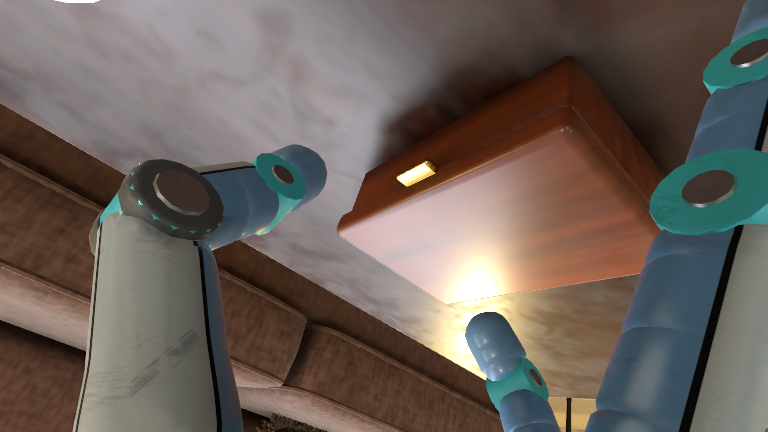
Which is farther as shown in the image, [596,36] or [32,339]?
[32,339]

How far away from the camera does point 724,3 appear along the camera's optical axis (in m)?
0.123

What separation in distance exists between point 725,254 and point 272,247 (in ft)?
1.119

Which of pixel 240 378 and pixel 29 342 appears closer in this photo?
pixel 240 378

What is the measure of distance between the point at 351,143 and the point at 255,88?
0.055 metres

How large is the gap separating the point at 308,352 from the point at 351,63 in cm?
67.0

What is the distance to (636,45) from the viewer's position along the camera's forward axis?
0.457 feet

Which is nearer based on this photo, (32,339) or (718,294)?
(718,294)

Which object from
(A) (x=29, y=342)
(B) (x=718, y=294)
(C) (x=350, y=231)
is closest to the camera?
(B) (x=718, y=294)

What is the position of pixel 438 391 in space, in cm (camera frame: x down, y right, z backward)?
(38.9, 12.1, -90.4)

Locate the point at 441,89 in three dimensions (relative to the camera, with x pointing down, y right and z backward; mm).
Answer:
(-54, 25, -175)

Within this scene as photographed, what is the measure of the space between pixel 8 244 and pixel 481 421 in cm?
94.9

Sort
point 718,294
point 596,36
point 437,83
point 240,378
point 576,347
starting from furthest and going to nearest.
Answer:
point 240,378 → point 576,347 → point 437,83 → point 596,36 → point 718,294

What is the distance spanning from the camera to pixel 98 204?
2.045 feet

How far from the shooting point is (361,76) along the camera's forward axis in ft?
0.593

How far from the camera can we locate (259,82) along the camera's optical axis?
200 millimetres

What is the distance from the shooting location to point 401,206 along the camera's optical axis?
0.577 ft

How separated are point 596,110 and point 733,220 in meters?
0.109

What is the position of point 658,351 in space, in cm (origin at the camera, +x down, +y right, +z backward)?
(1.5, 3.0, -4.5)

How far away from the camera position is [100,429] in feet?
0.136

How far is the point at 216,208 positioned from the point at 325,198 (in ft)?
0.667

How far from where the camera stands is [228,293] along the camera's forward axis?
2.195ft

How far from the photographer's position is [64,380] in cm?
90.1
